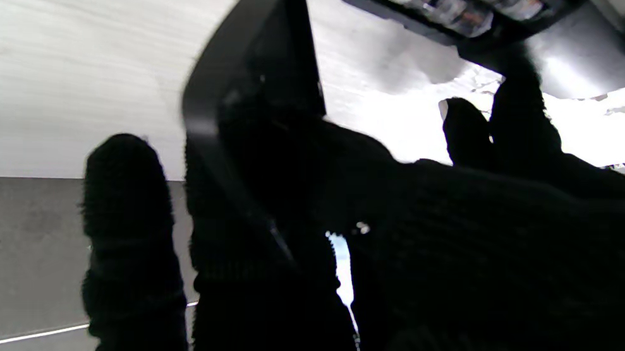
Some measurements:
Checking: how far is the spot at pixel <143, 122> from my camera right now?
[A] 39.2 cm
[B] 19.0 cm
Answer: [B]
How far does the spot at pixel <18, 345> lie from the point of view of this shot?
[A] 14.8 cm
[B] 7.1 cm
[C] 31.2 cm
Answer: [C]
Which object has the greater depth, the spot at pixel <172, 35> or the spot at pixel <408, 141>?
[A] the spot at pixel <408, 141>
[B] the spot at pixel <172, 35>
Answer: [A]
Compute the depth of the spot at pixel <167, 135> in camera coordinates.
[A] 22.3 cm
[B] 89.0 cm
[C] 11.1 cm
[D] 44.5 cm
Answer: [A]
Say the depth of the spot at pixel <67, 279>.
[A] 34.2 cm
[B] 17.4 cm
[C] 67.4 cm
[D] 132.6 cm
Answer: [A]
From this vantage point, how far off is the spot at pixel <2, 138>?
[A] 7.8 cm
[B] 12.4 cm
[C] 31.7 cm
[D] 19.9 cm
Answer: [D]
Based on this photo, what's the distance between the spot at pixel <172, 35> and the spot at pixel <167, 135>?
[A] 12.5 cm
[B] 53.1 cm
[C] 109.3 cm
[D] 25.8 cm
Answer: [A]
